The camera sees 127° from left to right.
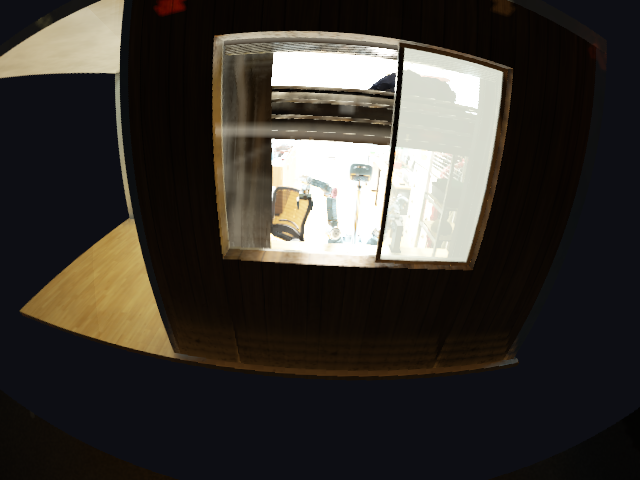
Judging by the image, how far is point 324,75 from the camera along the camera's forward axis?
5331 millimetres

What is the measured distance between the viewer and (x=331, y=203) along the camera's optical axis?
2.325m

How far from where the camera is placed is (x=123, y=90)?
1110 mm

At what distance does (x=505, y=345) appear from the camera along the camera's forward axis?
185.7 cm

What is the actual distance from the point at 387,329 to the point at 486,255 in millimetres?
765

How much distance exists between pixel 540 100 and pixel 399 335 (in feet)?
5.413

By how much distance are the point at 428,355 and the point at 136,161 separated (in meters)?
2.231

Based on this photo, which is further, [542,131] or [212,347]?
[212,347]

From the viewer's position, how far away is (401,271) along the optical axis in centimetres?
154.9

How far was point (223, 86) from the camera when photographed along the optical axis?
1.287m

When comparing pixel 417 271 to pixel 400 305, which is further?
pixel 400 305

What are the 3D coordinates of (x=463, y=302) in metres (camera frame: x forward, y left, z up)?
(1.650, -0.909, -0.396)

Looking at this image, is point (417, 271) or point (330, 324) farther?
point (330, 324)

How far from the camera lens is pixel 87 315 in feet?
6.860

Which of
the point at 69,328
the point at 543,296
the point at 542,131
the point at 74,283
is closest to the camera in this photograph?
the point at 542,131

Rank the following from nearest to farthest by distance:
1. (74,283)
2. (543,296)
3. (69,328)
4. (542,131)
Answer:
(542,131)
(543,296)
(69,328)
(74,283)

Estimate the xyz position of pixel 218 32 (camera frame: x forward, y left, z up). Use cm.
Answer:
(101.6, 45.8, 93.7)

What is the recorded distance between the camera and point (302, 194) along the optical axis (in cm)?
210.8

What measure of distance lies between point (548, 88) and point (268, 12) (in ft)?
4.773

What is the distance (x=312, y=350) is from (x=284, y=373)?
0.289m

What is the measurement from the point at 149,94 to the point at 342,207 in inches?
158.98

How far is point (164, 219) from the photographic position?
4.701ft

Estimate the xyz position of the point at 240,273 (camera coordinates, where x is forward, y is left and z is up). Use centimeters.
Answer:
(157.4, 44.6, -18.8)
